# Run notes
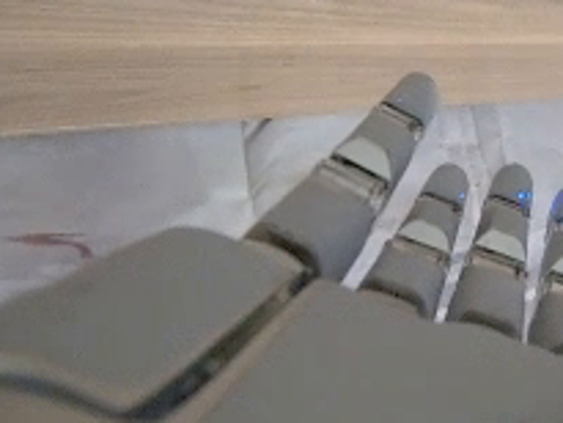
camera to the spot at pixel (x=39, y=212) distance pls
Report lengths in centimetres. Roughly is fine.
The spot at pixel (x=39, y=212) sits about 60 cm away.

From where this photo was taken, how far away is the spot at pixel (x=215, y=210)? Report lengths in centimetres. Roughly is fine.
Looks like 61 cm.

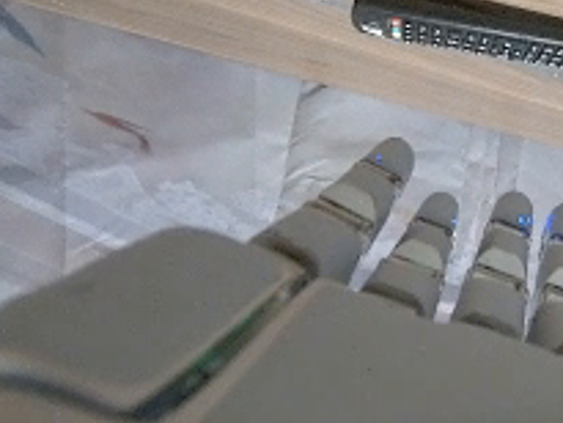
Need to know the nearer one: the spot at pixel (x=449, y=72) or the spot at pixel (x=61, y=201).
The spot at pixel (x=449, y=72).

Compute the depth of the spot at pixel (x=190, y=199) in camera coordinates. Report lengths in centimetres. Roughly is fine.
The spot at pixel (x=190, y=199) sits about 68 cm away.

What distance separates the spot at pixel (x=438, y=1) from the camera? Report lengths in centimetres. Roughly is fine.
38 cm, roughly.

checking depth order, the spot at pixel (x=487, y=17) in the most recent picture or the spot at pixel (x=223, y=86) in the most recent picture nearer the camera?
The spot at pixel (x=487, y=17) in the most recent picture, it seems.

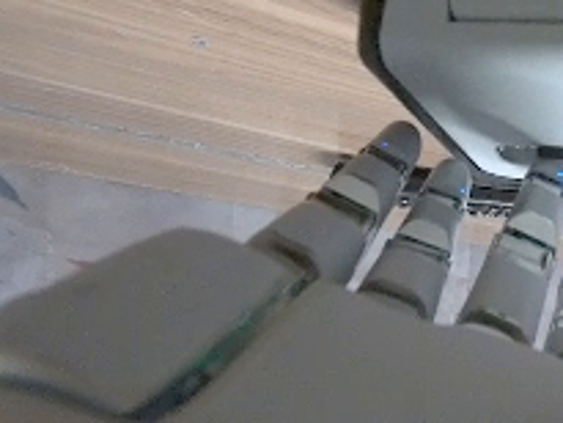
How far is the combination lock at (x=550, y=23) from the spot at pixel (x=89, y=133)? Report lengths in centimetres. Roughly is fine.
I get 44 cm.

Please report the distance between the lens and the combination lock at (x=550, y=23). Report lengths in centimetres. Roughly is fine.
Approximately 12 cm.

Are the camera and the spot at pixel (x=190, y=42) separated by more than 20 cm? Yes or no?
yes

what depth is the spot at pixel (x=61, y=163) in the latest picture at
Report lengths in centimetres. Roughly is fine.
Estimated at 67 cm.

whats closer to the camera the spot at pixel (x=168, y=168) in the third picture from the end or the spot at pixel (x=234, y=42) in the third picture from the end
That's the spot at pixel (x=234, y=42) in the third picture from the end.

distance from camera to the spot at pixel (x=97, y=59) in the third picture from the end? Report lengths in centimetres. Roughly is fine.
I'd estimate 47 cm.

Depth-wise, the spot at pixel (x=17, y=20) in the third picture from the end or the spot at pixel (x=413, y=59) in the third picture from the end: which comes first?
The spot at pixel (x=17, y=20) in the third picture from the end is nearer.

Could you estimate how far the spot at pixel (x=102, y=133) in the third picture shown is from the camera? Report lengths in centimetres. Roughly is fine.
Maybe 51 cm.

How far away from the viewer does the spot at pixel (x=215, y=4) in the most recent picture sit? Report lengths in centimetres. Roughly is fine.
24 cm from the camera.

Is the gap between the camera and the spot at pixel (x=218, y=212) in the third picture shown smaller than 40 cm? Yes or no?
no

